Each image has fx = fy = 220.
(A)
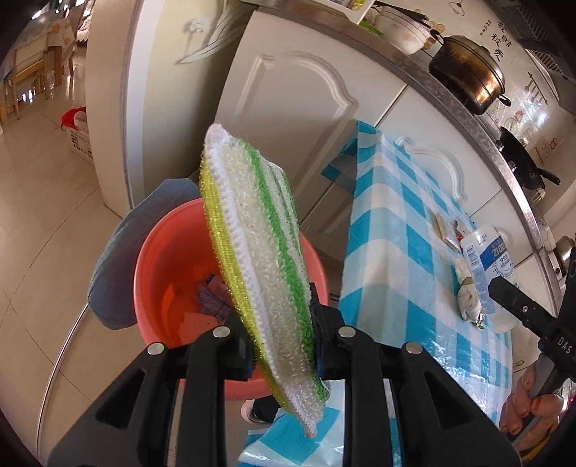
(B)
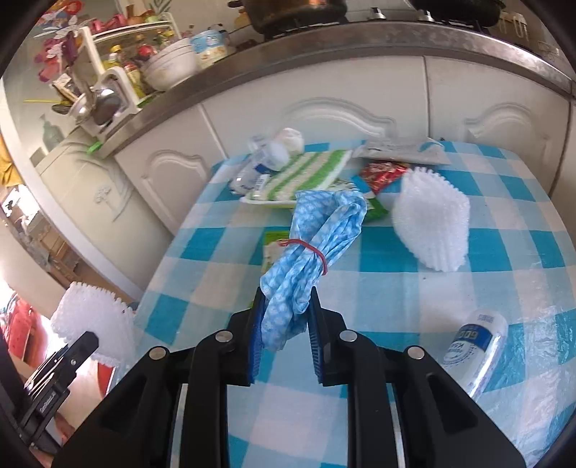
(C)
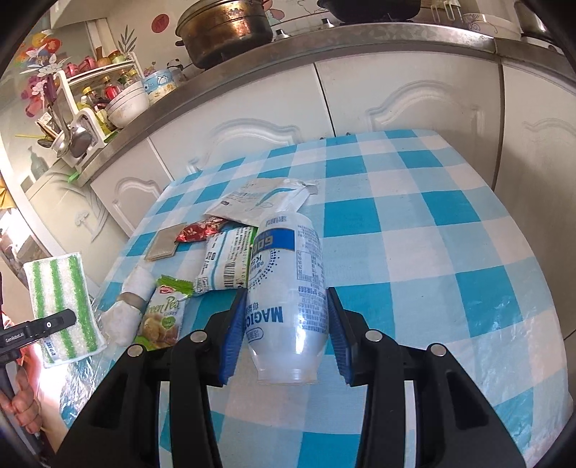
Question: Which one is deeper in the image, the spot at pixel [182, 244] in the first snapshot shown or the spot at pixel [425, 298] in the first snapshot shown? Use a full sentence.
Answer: Between the spot at pixel [425, 298] in the first snapshot shown and the spot at pixel [182, 244] in the first snapshot shown, the more distant from the lens is the spot at pixel [182, 244] in the first snapshot shown.

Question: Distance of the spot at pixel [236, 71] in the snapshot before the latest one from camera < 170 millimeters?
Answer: No.

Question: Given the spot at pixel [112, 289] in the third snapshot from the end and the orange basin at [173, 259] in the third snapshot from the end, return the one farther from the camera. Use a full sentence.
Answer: Between the spot at pixel [112, 289] in the third snapshot from the end and the orange basin at [173, 259] in the third snapshot from the end, the one lying at greater depth is the orange basin at [173, 259] in the third snapshot from the end.

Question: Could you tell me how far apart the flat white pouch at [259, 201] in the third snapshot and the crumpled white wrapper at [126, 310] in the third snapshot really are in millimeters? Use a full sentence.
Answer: A straight line from the flat white pouch at [259, 201] in the third snapshot to the crumpled white wrapper at [126, 310] in the third snapshot would be 198 millimeters long.

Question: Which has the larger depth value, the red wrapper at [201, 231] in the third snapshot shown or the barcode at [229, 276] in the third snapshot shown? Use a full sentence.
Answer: Measured from the camera, the farther of the red wrapper at [201, 231] in the third snapshot shown and the barcode at [229, 276] in the third snapshot shown is the red wrapper.

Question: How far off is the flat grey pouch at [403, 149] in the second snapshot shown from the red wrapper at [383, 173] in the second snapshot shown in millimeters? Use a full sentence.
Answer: The 3D distance between the red wrapper at [383, 173] in the second snapshot shown and the flat grey pouch at [403, 149] in the second snapshot shown comes to 71 millimeters.

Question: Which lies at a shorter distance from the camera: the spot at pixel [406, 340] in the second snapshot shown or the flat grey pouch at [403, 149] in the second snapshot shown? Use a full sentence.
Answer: Of the spot at pixel [406, 340] in the second snapshot shown and the flat grey pouch at [403, 149] in the second snapshot shown, the one in front from the camera's view is the spot at pixel [406, 340] in the second snapshot shown.

